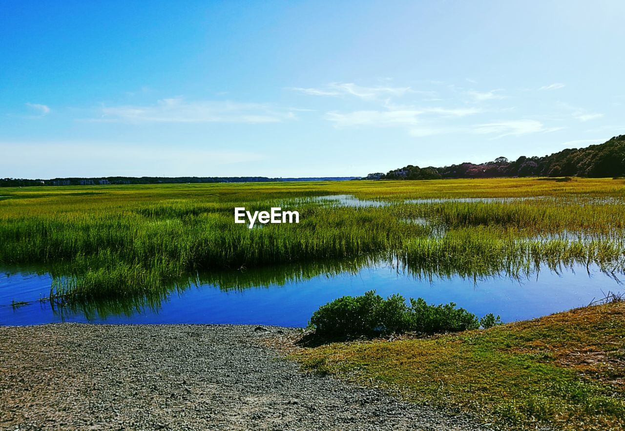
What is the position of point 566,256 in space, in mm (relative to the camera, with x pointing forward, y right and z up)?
(14336, 9883, -1579)

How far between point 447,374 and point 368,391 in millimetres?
1050

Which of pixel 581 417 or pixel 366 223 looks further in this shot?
pixel 366 223

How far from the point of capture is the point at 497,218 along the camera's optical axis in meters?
22.9

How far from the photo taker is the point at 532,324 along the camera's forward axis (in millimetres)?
6051

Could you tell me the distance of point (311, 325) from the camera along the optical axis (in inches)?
307

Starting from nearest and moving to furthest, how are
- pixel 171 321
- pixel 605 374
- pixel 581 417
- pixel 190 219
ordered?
pixel 581 417 → pixel 605 374 → pixel 171 321 → pixel 190 219

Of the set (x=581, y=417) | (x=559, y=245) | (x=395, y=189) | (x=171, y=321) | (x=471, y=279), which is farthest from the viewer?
(x=395, y=189)

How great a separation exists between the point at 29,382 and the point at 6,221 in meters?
22.6

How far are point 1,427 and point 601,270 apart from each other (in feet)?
52.8

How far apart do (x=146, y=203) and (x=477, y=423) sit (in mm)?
37522

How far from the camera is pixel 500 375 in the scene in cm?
449

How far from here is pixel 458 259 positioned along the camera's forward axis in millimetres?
14312

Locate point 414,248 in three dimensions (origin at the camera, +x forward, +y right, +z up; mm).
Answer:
(15477, 4303, -1397)

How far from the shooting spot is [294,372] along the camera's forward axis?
17.7 ft

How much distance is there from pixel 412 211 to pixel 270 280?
58.5 feet

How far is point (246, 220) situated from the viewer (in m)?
23.4

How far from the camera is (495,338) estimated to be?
18.6 feet

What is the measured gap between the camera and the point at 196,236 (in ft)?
55.1

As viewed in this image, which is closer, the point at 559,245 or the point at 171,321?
the point at 171,321

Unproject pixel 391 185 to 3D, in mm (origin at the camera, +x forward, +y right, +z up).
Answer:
(74750, 16119, 6051)

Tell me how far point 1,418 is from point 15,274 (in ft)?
43.3

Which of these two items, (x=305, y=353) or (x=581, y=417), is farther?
(x=305, y=353)
